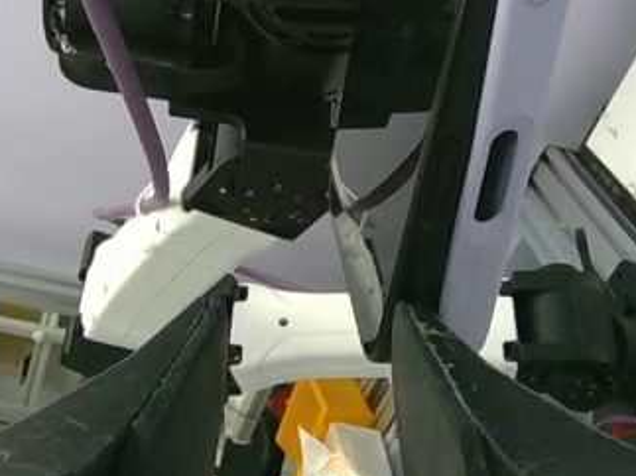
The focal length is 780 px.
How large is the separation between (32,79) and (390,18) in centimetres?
55.5

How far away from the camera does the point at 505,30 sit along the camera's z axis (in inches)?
4.52

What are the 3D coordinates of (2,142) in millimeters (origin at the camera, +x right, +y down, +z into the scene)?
(-283, -86, 694)

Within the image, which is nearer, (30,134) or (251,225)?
(251,225)

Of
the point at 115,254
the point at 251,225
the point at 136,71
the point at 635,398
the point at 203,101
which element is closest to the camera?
the point at 136,71

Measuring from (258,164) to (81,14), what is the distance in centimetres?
9.4

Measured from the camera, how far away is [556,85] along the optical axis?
30.16 inches

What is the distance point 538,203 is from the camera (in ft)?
2.61

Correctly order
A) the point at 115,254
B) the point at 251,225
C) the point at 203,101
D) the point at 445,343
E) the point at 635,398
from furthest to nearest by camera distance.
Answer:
the point at 635,398
the point at 115,254
the point at 251,225
the point at 203,101
the point at 445,343

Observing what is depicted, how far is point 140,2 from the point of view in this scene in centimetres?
26.5

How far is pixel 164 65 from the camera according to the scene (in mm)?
283

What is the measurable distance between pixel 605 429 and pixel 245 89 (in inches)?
17.15

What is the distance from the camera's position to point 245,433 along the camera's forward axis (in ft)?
5.06

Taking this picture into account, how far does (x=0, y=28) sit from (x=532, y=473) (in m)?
0.66

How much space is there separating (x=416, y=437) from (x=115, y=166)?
64.9cm

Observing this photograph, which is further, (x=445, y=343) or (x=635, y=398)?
(x=635, y=398)

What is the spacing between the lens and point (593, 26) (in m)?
0.73

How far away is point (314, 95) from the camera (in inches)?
12.10

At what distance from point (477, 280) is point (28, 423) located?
8.6 centimetres

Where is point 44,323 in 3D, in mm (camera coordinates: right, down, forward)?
(-979, 305, 2787)

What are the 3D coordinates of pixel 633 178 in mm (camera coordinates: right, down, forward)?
(274, -52, 668)

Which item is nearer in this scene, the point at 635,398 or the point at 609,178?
the point at 635,398

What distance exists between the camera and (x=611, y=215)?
2.236 feet
